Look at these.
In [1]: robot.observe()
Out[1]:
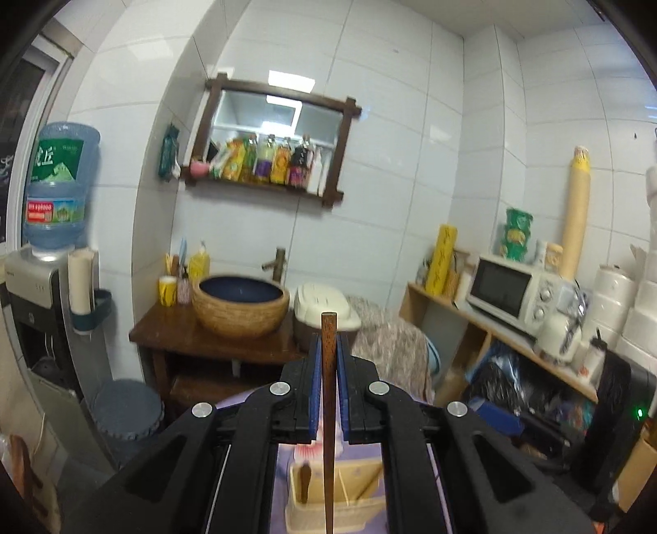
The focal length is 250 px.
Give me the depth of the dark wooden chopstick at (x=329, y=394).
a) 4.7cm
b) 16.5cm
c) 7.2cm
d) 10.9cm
d
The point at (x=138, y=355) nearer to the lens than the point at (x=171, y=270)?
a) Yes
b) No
a
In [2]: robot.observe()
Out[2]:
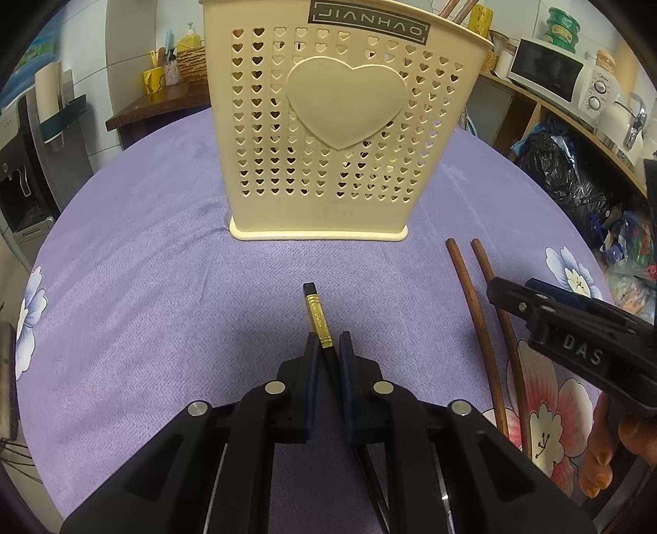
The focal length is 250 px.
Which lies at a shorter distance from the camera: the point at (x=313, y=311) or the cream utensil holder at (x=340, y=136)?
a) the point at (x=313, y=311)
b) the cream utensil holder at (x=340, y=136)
b
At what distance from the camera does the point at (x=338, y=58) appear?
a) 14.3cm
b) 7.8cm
b
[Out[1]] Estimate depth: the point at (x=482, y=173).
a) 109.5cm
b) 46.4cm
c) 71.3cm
a
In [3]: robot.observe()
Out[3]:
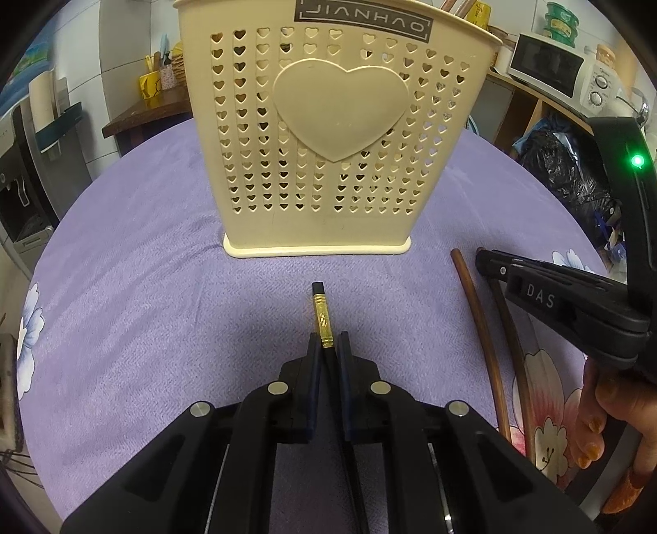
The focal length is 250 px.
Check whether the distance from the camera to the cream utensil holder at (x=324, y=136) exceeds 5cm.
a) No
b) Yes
b
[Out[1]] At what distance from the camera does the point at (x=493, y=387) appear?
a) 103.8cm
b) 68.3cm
b
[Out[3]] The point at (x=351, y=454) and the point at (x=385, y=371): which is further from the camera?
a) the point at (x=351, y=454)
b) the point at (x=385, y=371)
b
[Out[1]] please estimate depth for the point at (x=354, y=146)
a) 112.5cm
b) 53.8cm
a
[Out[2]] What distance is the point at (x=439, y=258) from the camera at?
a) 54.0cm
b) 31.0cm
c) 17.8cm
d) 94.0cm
c
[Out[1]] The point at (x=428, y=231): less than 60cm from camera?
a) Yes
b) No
b
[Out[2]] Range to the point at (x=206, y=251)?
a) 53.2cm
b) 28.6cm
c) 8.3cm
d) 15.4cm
d
